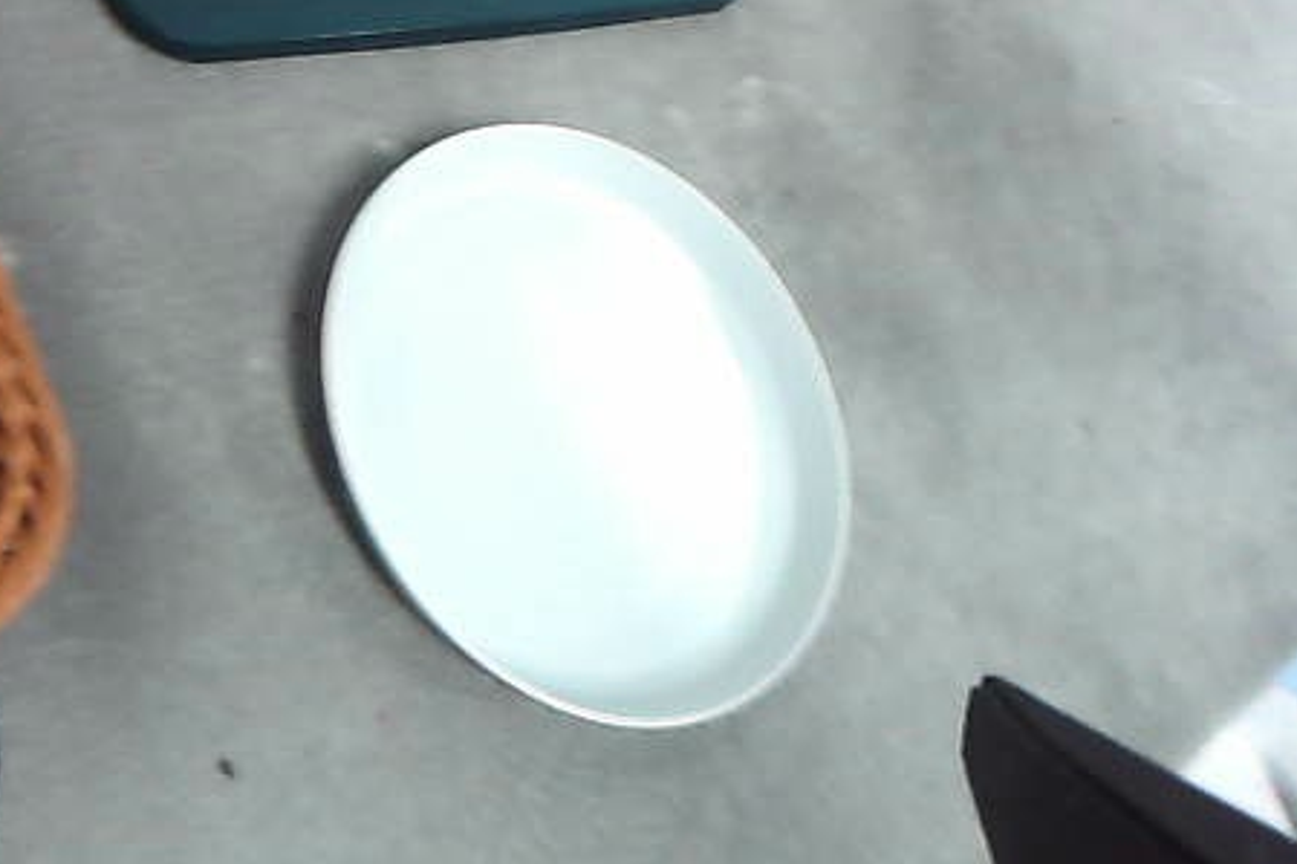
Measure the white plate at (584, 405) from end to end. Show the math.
Real span ≈ 18.9 cm
Edges: (427, 149), (742, 701)
Span in the image = √((742 - 427)² + (701 - 149)²) = 636 px
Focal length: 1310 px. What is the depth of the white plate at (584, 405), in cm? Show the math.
Depth = focal length · real span / span in the image = 1310 · 18.9 / 636 = 38.9 cm
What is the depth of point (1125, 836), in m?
0.095
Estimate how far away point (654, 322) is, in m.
0.435
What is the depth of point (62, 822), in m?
0.293
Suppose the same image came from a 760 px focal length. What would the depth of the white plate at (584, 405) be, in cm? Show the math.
Depth = focal length · real span / span in the image = 760 · 18.9 / 636 = 22.6 cm
